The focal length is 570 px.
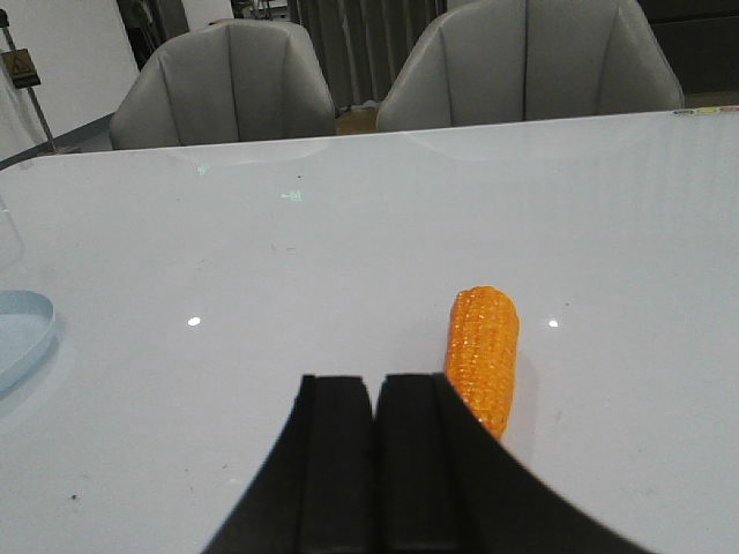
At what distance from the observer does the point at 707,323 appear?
0.389 m

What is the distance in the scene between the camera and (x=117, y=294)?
21.21 inches

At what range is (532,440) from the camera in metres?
0.323

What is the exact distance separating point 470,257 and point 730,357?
21.2cm

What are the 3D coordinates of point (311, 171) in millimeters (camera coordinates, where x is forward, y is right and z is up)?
(777, -74, 126)

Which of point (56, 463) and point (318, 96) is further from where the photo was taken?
point (318, 96)

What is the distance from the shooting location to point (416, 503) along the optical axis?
0.080 m

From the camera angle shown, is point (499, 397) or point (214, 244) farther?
point (214, 244)

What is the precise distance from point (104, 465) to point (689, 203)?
53.8cm

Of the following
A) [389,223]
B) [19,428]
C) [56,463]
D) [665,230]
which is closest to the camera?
[56,463]

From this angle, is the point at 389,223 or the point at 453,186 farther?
the point at 453,186

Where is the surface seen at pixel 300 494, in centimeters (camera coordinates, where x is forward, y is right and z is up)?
(7.9, -0.9, -3.2)

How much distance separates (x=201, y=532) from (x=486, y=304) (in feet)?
0.700

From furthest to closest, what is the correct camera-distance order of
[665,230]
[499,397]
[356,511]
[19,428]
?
[665,230], [19,428], [499,397], [356,511]

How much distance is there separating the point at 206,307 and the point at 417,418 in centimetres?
42.4

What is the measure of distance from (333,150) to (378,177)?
148 millimetres

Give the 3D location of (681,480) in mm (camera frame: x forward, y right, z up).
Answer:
(288, 159, -109)

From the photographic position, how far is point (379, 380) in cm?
38.4

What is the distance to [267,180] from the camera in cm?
76.8

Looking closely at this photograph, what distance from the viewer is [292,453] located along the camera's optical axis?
3.46 inches

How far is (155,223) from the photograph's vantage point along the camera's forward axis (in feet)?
2.244

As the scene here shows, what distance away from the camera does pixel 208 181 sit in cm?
79.2

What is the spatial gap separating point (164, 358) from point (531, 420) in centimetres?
27.2
